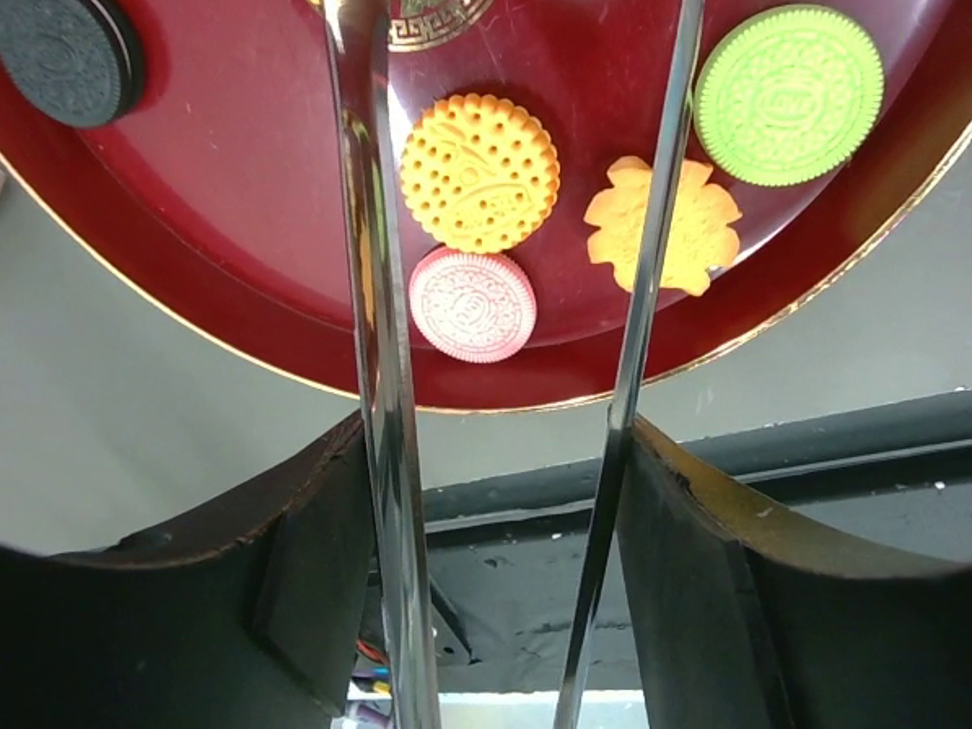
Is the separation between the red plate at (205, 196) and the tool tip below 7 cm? nope
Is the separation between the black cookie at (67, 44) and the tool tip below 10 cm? nope
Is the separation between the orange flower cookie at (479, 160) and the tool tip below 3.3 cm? nope
